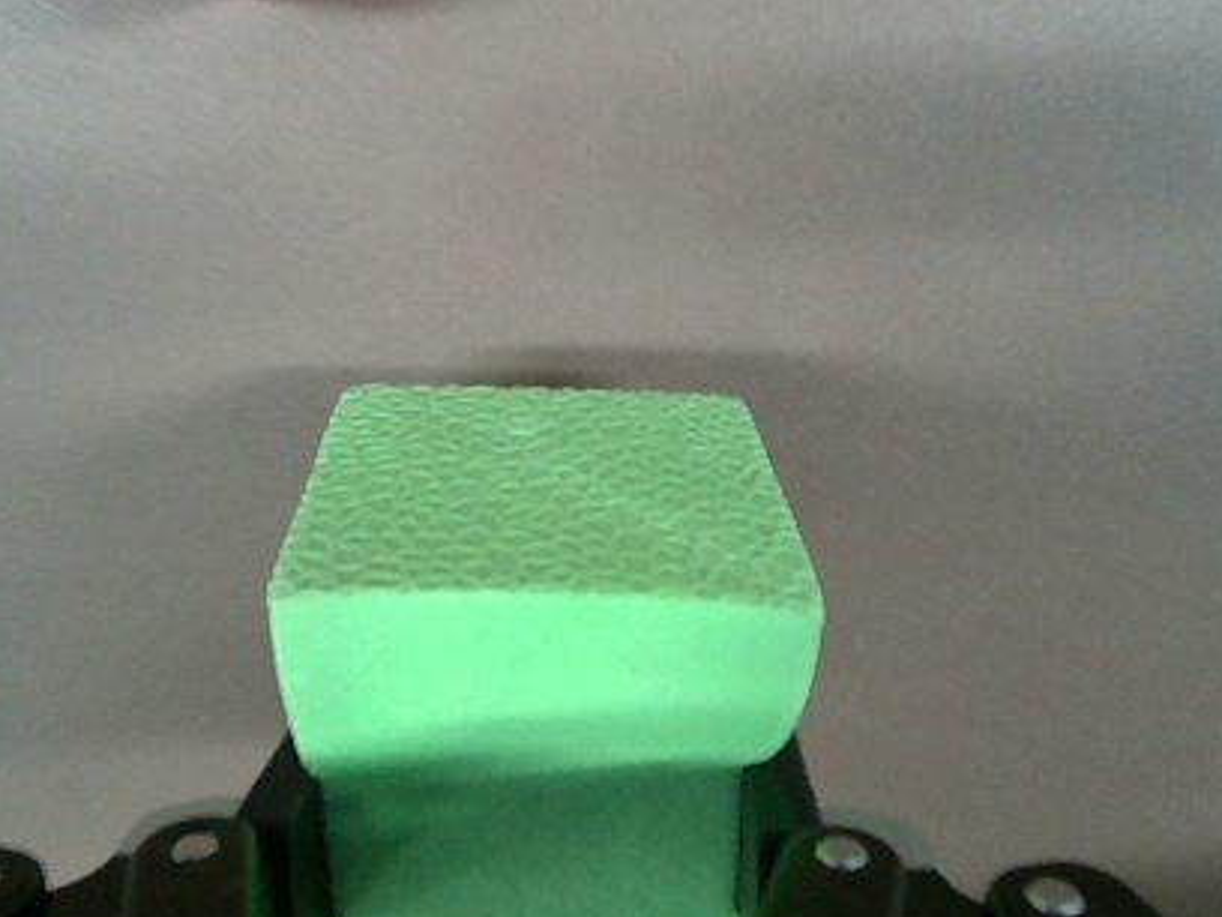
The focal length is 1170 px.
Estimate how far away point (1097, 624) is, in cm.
24.3
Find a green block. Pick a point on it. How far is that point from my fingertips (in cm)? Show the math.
Where the fingertips would meet: at (547, 784), depth ≈ 16.4 cm
Green block: at (546, 609), depth ≈ 12.2 cm
Forward = object depth - fingertip depth = 12.2 - 16.4 = -4.2 cm
Right of the fingertips ≈ 0.3 cm
Down from the fingertips ≈ -3.4 cm
Total distance = √(forward² + right² + down²) = √((-4.2)² + 0.3² + (-3.4)²) = 5.4 cm
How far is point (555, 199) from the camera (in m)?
0.214
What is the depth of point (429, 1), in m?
0.204
